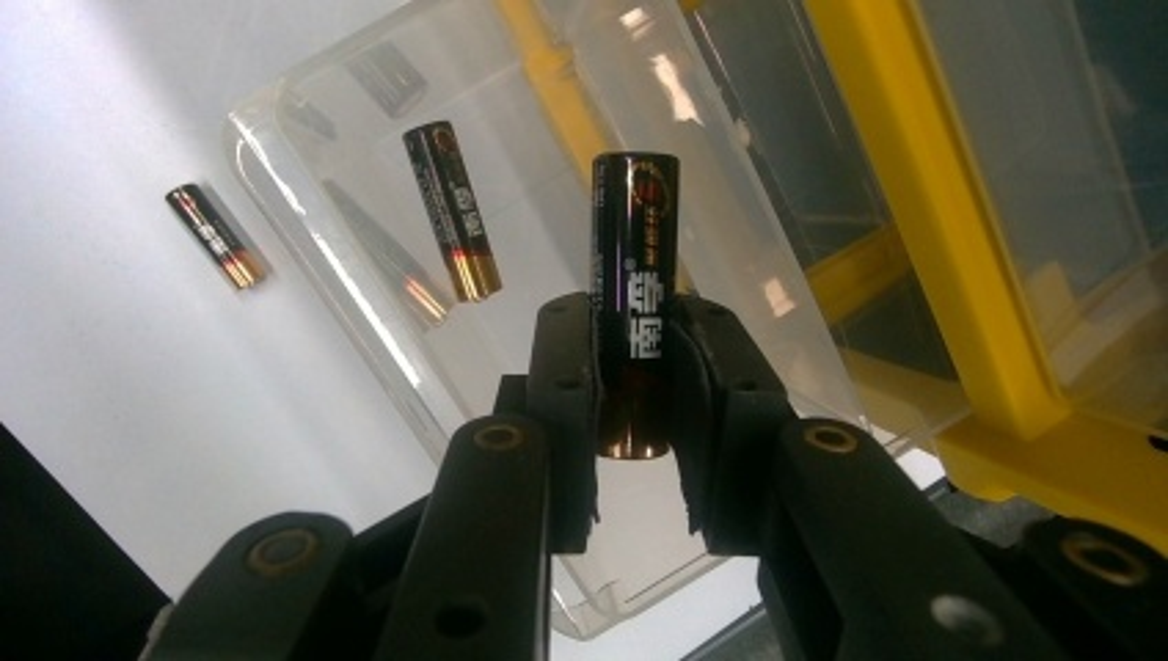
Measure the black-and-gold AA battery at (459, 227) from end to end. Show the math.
Physical size ~ 4.9 cm
Edge pixels: (425, 125), (482, 297)
Apparent size = sqrt((482 - 425)**2 + (297 - 125)**2) = 181 px
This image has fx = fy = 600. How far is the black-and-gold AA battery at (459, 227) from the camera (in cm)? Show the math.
Distance from the camera = focal length * physical size / apparent size = 600 * 4.9 / 181 = 16.2 cm
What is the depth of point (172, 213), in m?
0.267
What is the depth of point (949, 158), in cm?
10.0
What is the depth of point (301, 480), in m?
0.300
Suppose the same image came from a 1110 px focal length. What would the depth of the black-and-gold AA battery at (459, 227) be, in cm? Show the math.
Distance from the camera = focal length * physical size / apparent size = 1110 * 4.9 / 181 = 30.0 cm
